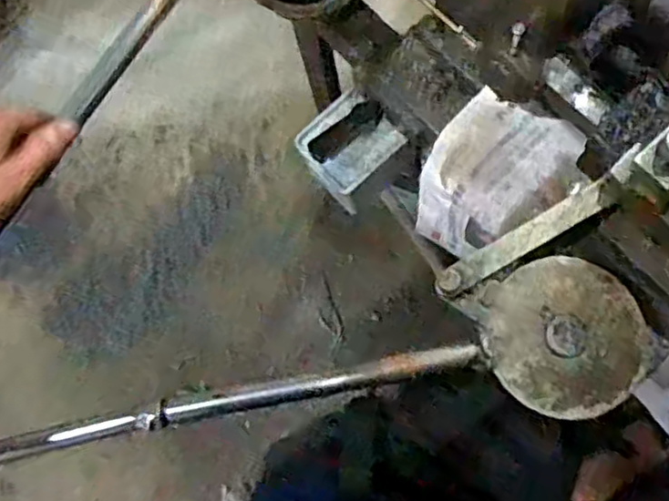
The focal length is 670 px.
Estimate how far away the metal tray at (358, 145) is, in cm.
72.2
